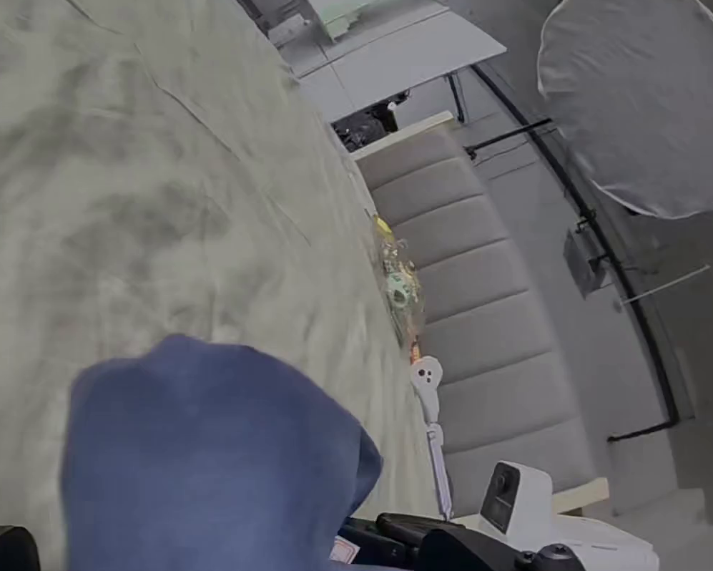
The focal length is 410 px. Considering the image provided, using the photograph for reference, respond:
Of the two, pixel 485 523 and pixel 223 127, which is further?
pixel 223 127

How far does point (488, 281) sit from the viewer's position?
1.044 metres

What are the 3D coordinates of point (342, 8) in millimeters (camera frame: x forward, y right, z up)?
(3324, 55, 2569)

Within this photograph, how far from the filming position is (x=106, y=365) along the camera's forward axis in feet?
0.368

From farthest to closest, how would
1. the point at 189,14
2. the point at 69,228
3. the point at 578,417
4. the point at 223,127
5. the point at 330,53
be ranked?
the point at 330,53, the point at 578,417, the point at 189,14, the point at 223,127, the point at 69,228

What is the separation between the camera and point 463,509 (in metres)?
0.827

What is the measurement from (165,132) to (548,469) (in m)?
0.955

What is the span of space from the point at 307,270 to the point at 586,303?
718.1 centimetres

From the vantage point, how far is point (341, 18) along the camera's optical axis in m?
3.310

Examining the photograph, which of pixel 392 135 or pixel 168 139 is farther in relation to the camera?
pixel 392 135

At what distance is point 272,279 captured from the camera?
284mm

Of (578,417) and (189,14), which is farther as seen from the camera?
(578,417)

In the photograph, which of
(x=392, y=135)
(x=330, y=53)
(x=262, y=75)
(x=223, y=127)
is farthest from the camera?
(x=330, y=53)

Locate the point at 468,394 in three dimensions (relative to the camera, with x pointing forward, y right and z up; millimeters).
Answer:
(942, 275, -247)

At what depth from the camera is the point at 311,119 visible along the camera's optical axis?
0.857 meters

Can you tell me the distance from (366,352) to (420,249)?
0.698 meters

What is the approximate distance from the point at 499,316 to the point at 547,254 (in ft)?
22.482

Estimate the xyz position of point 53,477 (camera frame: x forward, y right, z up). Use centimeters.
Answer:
(7.8, -7.8, -5.1)

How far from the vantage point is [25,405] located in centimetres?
7.8

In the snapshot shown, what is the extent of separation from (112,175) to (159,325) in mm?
70

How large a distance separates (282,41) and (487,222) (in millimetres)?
3873

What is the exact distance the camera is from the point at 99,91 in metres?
0.159

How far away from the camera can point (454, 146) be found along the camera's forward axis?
126.2 cm
